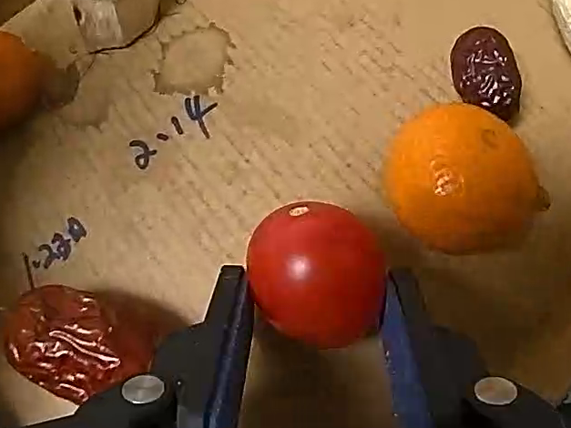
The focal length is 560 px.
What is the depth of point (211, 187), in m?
0.15
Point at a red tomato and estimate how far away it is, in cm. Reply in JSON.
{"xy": [317, 272], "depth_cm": 10.5}
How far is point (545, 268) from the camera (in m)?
0.13
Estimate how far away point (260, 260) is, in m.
0.11
